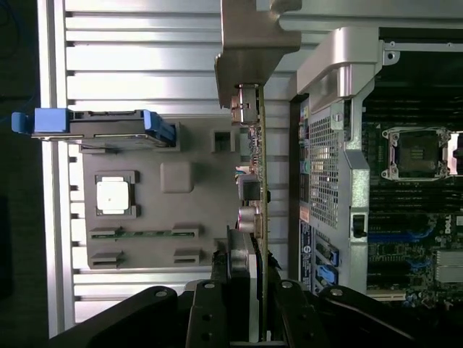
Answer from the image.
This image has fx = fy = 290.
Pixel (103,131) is fifteen centimetres above the table.
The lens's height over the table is forty centimetres.
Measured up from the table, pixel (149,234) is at two centimetres.
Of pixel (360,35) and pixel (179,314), pixel (360,35) is lower.
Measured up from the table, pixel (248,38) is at thirty centimetres.
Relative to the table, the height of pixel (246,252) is twenty-eight centimetres.
